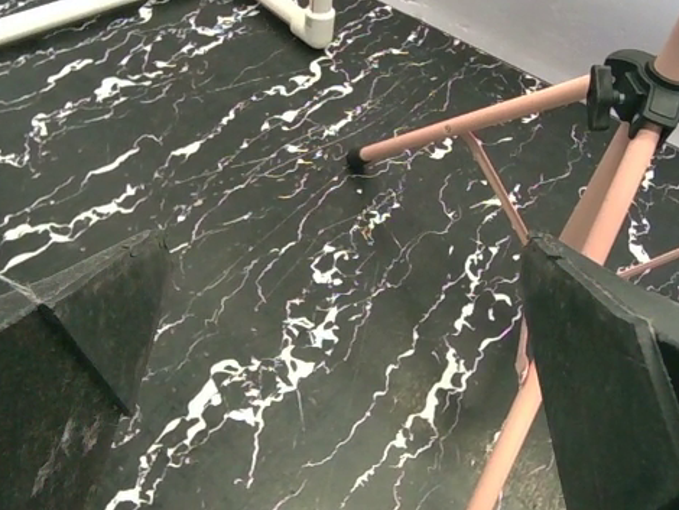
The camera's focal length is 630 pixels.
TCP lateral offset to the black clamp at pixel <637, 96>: 15 cm to the right
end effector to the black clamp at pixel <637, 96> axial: 16 cm
